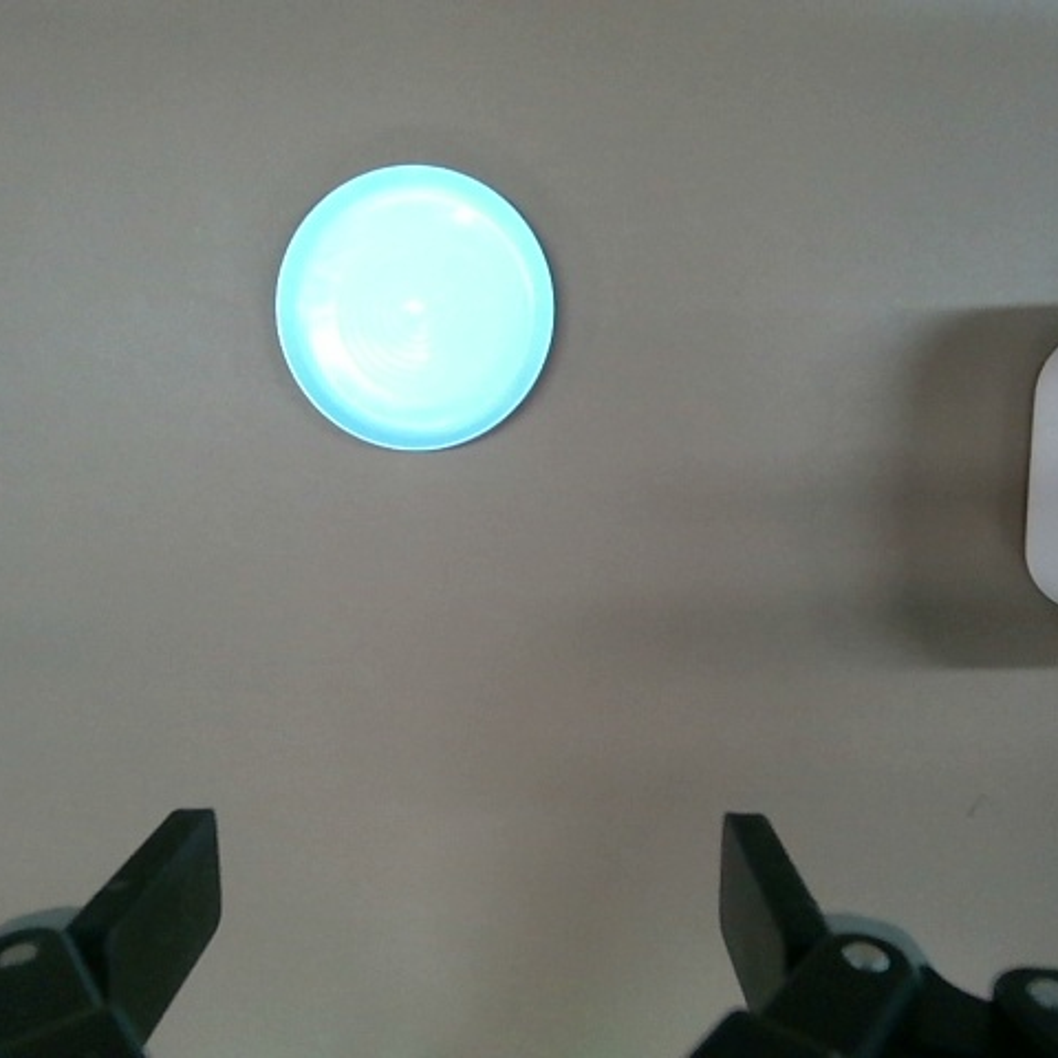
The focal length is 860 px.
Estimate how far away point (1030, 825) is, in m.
0.641
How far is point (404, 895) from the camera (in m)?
0.652
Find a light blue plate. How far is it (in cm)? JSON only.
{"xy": [415, 292], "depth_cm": 58.2}
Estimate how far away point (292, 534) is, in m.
0.611
